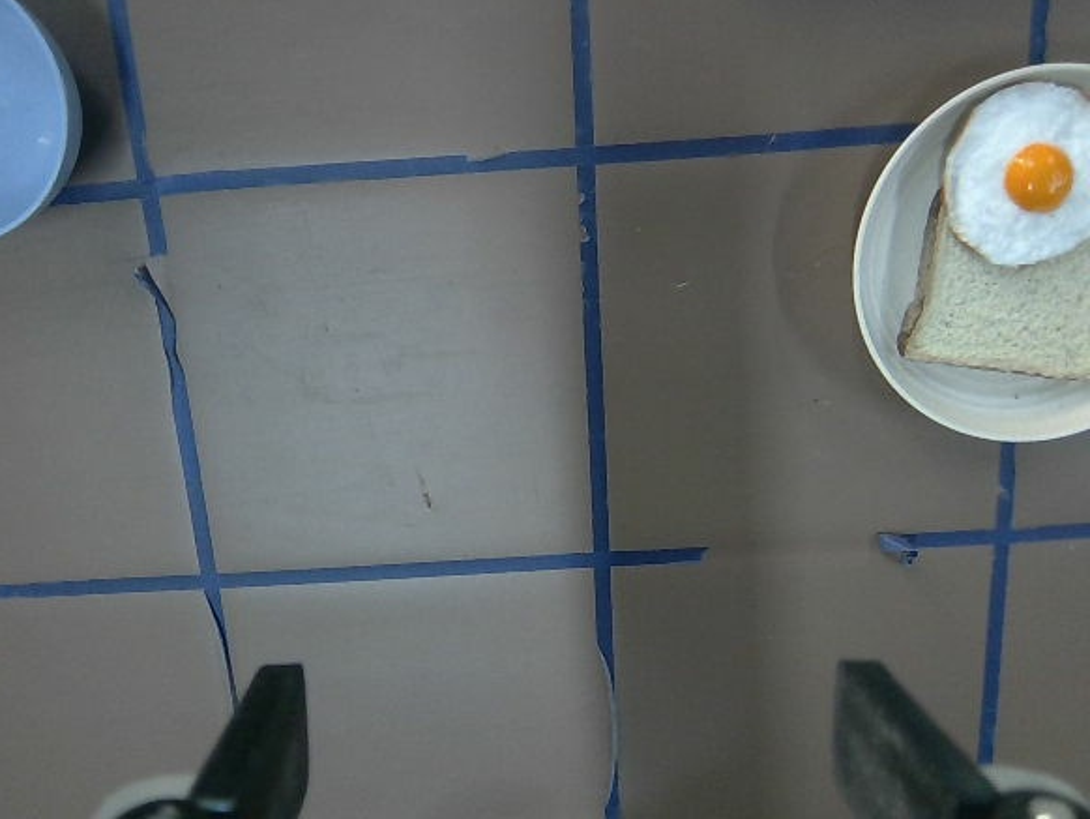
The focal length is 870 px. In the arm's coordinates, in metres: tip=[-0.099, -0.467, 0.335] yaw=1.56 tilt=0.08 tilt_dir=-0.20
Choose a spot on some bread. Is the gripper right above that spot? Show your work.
Bread: pixel (980, 313)
Where the gripper would land: (530, 356)
Error right in the picture ~ 0.242 m
Error up in the picture ~ 0.022 m
Picture right, in the arm's axes = (cos(yaw), sin(yaw)) = (cos(1.56), sin(1.56)) = (0.011, 1.000)
Picture up, in the arm's axes = (-sin(yaw), cos(yaw)) = (-1.000, 0.011)
Move = error right * picture right + error up * picture up = 0.242 * (0.011, 1.000) + 0.022 * (-1.000, 0.011) = (-0.019, 0.242) m
Target = tip + move = (-0.099, -0.467) + (-0.019, 0.242) = (-0.118, -0.225) m
Distance to move = sqrt((-0.019)**2 + 0.242**2) = 0.243 m
Lined up (within 0.02 m)? 0.243 >= 0.02, so no
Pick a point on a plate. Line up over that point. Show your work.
Plate: pixel (974, 402)
Where the gripper would land: (530, 356)
Error right in the picture ~ 0.247 m
Error up in the picture ~ -0.029 m
Picture right, in the arm's axes = (cos(yaw), sin(yaw)) = (cos(1.56), sin(1.56)) = (0.011, 1.000)
Picture up, in the arm's axes = (-sin(yaw), cos(yaw)) = (-1.000, 0.011)
Move = error right * picture right + error up * picture up = 0.247 * (0.011, 1.000) + (-0.029) * (-1.000, 0.011) = (0.032, 0.247) m
Target = tip + move = (-0.099, -0.467) + (0.032, 0.247) = (-0.067, -0.220) m
Distance to move = sqrt(0.032**2 + 0.247**2) = 0.249 m
Already lined up (within 0.02 m)? 0.249 >= 0.02, so no
